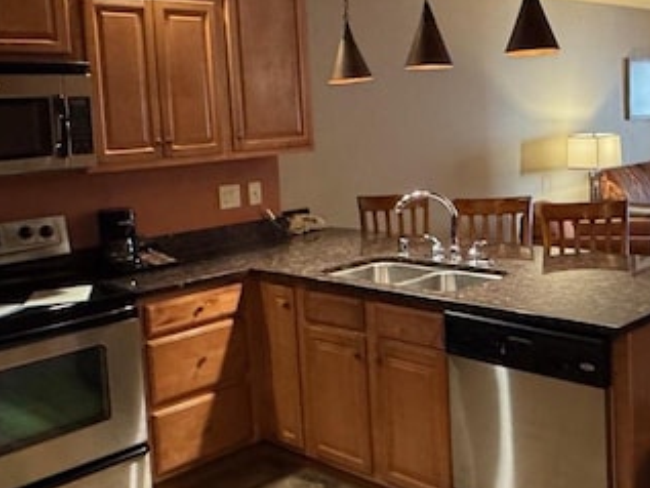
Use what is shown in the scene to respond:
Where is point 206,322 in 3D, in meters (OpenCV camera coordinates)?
(-0.48, 0.32, 3.36)

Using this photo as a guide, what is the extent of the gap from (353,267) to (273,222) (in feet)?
2.95

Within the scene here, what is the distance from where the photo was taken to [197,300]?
333 centimetres

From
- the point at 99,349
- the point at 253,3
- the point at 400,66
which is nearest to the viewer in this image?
the point at 99,349

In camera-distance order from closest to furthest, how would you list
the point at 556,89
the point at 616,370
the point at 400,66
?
the point at 616,370 < the point at 400,66 < the point at 556,89

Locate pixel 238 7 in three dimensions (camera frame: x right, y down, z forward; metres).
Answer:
(-0.39, -1.08, 3.55)

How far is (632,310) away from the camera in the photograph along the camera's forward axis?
2285mm

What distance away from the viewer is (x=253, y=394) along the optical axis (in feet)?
11.7

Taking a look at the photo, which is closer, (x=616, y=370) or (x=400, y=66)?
(x=616, y=370)

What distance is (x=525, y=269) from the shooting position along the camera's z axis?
9.83ft

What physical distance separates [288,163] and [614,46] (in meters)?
4.01

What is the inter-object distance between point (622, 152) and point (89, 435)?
18.1 ft

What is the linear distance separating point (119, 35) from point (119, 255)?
93 centimetres

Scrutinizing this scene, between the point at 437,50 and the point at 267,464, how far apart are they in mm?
1927

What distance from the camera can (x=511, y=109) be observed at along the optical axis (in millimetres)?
5721

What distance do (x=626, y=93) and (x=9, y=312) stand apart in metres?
5.86

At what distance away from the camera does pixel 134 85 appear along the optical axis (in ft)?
10.9

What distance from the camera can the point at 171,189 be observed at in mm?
3798

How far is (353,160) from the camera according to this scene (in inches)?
183

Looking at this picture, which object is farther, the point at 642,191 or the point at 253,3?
the point at 642,191

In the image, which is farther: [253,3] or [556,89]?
[556,89]

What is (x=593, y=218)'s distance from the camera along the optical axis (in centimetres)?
331

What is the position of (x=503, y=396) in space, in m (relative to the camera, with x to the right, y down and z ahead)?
(0.58, 0.49, 2.51)
